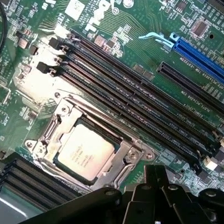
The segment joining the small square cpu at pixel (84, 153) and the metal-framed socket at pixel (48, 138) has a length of 1.3in.
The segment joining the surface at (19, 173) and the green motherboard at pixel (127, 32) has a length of 6.3in.
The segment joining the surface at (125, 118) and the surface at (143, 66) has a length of 1.7in.
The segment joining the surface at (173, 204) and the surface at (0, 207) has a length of 7.5in.
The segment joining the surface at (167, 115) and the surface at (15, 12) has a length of 5.7in.
